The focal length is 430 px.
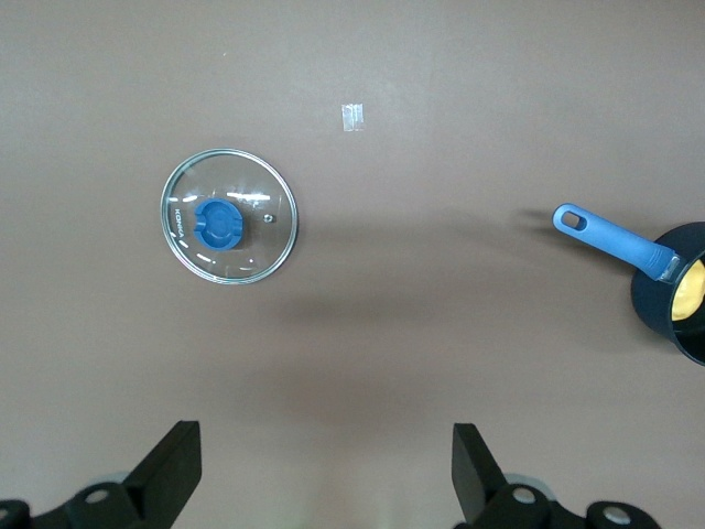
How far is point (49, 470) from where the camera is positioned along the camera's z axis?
648 mm

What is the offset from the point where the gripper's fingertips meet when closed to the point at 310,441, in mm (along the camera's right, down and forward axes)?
(-57, 191, 463)

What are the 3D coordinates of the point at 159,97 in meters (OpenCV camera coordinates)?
(-0.234, -0.204, 0.504)

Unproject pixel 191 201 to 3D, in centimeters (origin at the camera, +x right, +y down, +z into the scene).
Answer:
(-20.7, -8.6, 53.5)

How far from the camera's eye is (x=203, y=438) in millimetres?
629

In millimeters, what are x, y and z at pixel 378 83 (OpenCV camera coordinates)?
(26, -217, 497)

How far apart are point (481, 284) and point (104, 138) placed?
50.8cm

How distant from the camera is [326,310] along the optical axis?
572mm

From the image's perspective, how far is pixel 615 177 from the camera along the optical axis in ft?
1.712

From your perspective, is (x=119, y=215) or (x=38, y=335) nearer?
(x=119, y=215)

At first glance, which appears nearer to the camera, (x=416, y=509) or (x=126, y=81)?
(x=126, y=81)

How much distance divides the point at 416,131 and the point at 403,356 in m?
0.295

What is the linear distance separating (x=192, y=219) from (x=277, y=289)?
13.9 centimetres

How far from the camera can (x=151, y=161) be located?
1.719ft

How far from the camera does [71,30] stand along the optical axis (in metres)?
0.487

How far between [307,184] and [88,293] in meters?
0.334

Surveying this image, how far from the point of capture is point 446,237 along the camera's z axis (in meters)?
0.544

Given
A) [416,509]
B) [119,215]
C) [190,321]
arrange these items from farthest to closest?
[416,509]
[190,321]
[119,215]

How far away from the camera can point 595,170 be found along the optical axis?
0.520 metres

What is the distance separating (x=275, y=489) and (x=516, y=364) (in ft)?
1.335

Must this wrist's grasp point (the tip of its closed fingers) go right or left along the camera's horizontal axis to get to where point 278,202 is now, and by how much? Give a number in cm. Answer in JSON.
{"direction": "left", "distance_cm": 8.7}

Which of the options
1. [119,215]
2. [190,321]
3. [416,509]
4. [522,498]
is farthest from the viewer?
[416,509]

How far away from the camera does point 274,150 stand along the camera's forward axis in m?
0.519

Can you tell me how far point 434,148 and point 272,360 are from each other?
1.161 feet

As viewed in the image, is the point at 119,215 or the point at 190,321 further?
the point at 190,321

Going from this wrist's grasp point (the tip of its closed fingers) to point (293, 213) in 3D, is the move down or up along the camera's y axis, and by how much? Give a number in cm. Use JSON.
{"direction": "up", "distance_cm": 13.2}

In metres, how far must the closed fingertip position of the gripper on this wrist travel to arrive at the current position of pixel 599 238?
0.393
